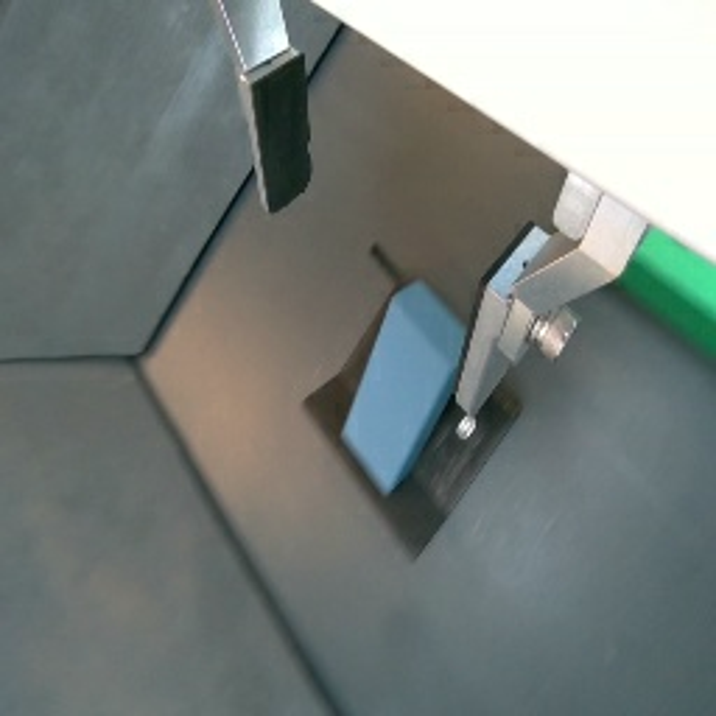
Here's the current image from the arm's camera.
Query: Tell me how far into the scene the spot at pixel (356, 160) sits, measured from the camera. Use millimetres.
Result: 382 mm.
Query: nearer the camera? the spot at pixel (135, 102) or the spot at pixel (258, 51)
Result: The spot at pixel (258, 51).
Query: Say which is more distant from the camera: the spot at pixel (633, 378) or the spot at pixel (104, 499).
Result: The spot at pixel (104, 499).
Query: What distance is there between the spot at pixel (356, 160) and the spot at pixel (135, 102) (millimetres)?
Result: 197 mm.
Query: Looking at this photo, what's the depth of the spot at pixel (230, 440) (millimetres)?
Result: 399 mm.
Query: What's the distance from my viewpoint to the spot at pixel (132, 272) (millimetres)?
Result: 417 mm.
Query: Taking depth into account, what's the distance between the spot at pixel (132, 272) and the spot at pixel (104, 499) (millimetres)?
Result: 159 mm.
